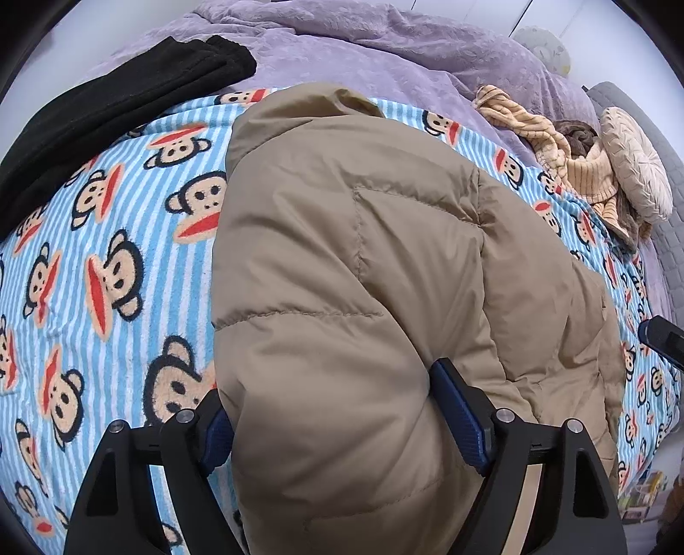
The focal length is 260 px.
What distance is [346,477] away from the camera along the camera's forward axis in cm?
6.7

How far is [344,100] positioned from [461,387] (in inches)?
5.88

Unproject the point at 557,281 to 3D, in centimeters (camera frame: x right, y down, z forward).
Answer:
(11.5, -0.6, 10.8)

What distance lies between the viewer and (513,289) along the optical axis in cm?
10.4

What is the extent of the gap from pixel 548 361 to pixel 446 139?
0.34 metres

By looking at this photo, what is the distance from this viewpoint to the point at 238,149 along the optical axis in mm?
126

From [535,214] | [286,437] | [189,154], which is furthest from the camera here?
[189,154]

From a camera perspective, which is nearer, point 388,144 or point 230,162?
point 388,144

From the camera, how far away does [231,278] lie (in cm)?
9.3

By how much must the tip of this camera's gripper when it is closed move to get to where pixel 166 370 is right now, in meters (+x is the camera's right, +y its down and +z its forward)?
(-0.121, 0.019, 0.013)

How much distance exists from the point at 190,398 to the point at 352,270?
145 millimetres

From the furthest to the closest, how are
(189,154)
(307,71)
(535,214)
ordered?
(307,71) > (189,154) > (535,214)

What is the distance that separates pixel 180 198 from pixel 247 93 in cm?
18.1

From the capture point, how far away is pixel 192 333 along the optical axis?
157mm

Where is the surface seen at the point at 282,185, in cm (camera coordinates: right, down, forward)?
(-2.4, -4.1, 9.4)

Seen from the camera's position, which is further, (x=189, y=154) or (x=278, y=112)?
(x=189, y=154)

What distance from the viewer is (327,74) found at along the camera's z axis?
1.086 feet

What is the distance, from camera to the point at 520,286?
0.10 m

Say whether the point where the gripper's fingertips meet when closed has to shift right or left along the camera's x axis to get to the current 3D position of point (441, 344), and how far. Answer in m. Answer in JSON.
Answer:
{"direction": "right", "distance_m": 0.038}

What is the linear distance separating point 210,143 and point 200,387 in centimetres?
23.5

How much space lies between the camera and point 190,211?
0.594ft

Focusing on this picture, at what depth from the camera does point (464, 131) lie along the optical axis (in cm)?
32.8

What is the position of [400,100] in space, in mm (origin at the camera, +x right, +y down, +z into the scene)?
(92, -311, 340)

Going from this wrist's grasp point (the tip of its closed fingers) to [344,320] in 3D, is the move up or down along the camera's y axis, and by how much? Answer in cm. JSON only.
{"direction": "up", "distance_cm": 2.5}

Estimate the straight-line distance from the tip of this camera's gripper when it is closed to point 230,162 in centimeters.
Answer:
12.9

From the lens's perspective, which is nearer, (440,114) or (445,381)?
(445,381)

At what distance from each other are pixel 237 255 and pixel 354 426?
2.89 inches
